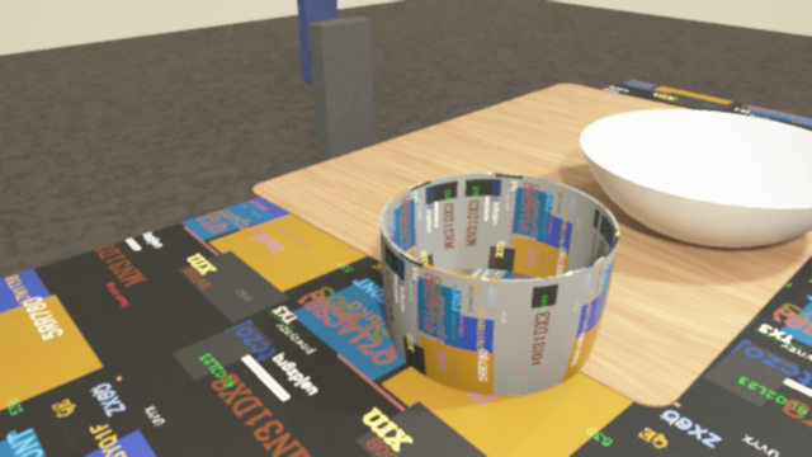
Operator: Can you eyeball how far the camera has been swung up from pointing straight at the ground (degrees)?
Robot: 62
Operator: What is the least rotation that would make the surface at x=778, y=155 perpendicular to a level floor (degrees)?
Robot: 33
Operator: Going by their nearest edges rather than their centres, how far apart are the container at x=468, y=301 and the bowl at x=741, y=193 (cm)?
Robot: 6
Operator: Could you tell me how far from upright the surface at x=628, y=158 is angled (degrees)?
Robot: 41
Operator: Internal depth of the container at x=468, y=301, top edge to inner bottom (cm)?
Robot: 6
